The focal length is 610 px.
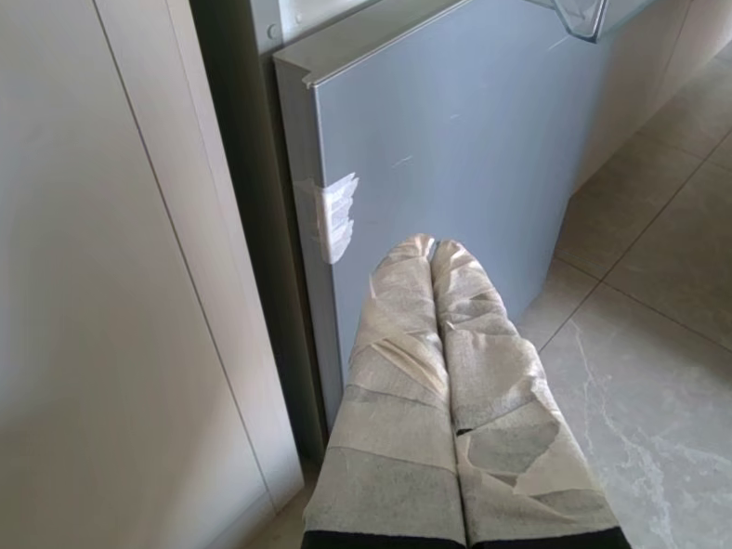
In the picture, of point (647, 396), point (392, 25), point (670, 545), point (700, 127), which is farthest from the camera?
point (700, 127)

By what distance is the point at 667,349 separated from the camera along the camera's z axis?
50.23 inches

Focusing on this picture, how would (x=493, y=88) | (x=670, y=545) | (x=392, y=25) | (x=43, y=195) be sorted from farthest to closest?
(x=670, y=545), (x=493, y=88), (x=392, y=25), (x=43, y=195)

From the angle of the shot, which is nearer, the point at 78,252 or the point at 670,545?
the point at 78,252

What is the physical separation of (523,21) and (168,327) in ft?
1.611

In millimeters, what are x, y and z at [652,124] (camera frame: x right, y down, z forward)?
(855, -450, 1821)

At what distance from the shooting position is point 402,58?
0.528 meters

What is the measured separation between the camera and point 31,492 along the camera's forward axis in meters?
0.569

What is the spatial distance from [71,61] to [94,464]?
0.403 meters

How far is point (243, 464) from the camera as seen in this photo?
860 millimetres

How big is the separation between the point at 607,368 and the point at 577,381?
7.7cm

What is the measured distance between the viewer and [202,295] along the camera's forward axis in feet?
2.012

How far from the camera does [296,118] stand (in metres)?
0.502

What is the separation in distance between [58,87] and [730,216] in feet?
5.299

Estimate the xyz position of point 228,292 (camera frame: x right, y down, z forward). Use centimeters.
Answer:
(-14.5, 1.8, 64.4)

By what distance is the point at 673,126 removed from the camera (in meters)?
1.816

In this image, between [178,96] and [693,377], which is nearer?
[178,96]

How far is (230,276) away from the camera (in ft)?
2.084

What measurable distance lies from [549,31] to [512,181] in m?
0.214

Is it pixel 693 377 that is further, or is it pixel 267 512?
pixel 693 377

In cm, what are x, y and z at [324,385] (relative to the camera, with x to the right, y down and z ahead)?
(-5.6, 14.8, 82.3)

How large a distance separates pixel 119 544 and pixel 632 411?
0.932 m

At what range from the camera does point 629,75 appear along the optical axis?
132.5cm
